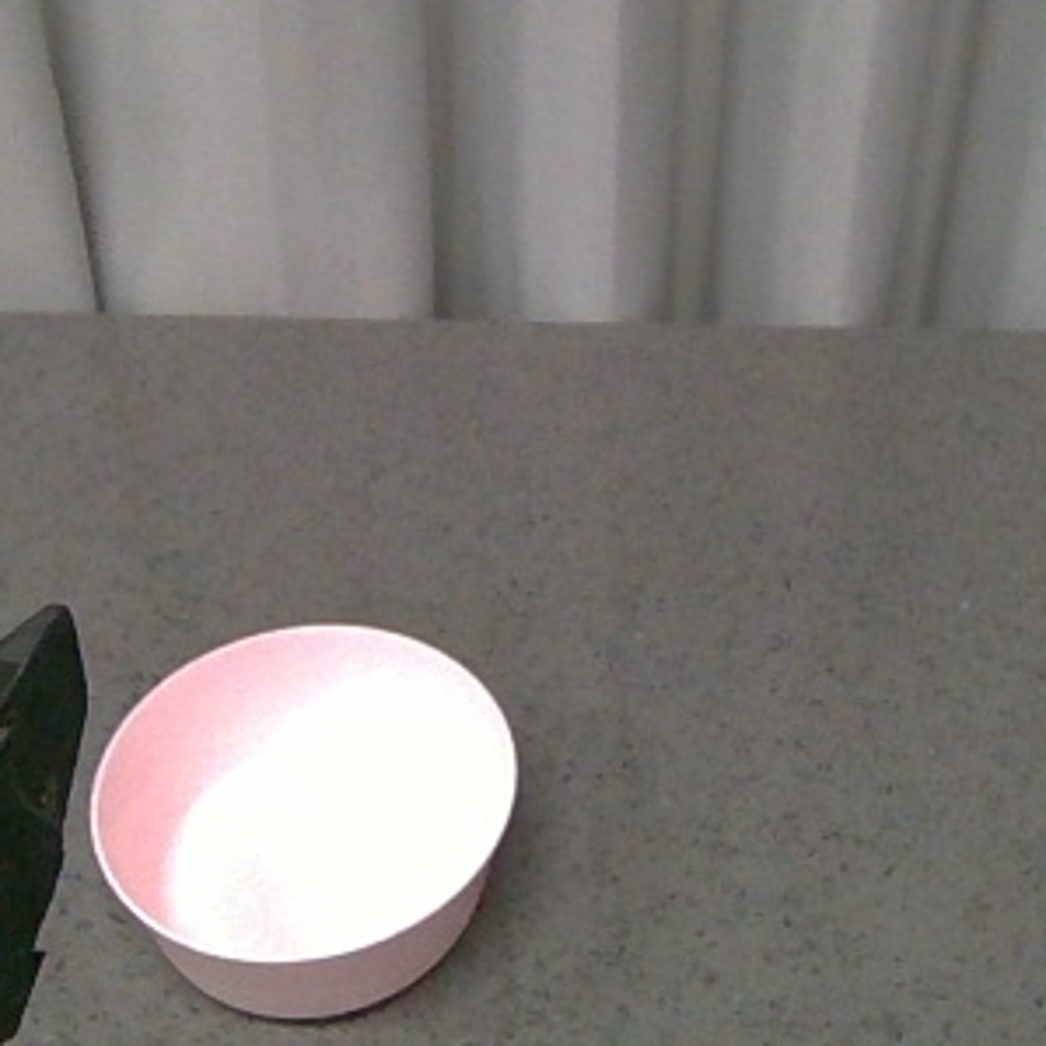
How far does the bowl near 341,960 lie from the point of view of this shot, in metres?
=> 0.357 metres
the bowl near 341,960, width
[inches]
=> 4.8 inches
